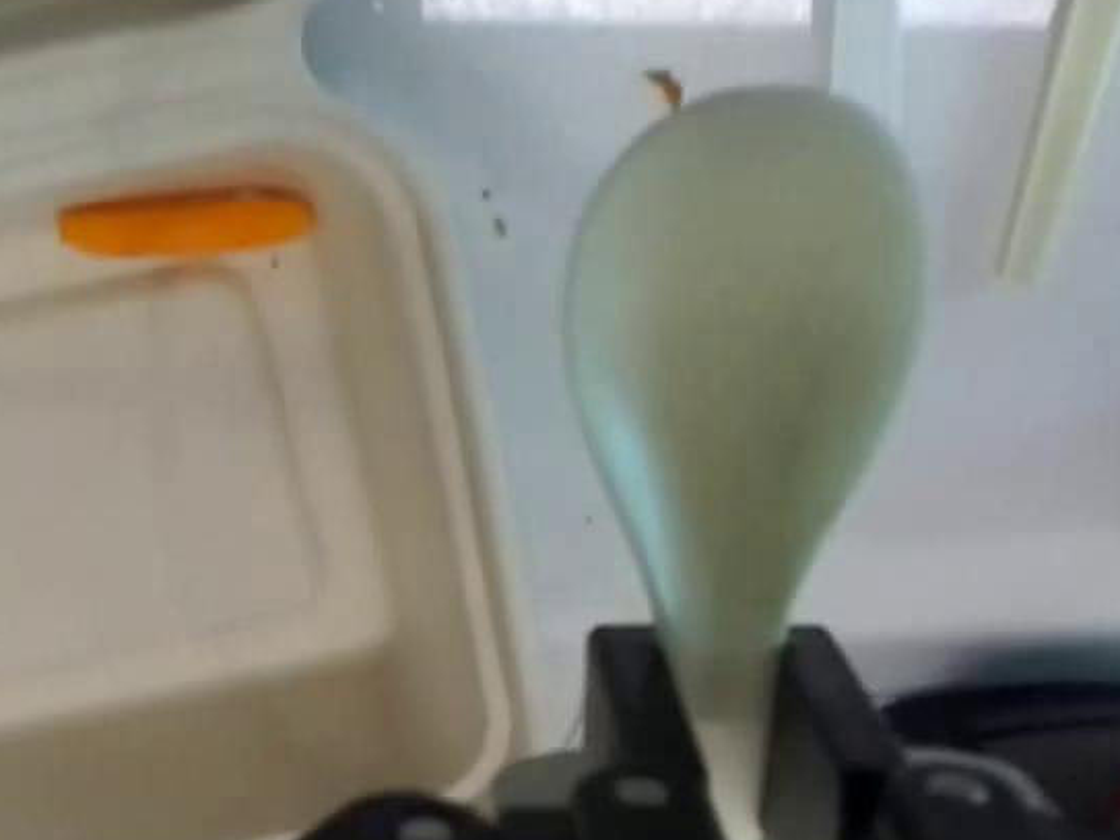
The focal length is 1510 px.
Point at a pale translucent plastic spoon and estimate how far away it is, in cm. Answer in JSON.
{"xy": [741, 296], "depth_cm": 16.3}
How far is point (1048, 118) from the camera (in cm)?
29.0
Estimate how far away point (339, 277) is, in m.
0.286
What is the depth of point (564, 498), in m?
0.331
